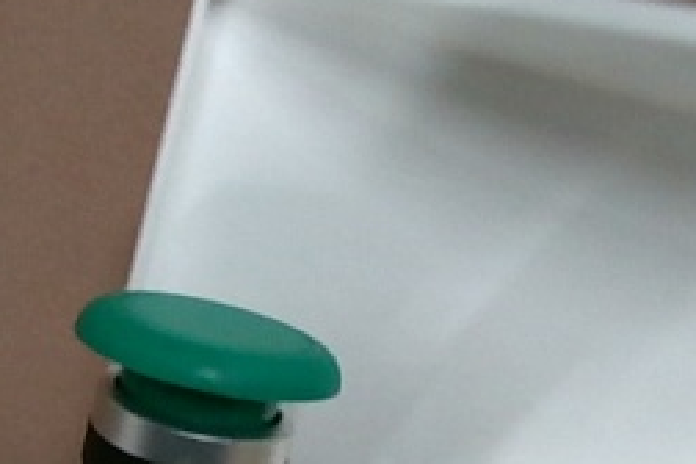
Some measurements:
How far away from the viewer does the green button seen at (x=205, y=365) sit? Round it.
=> 15 centimetres
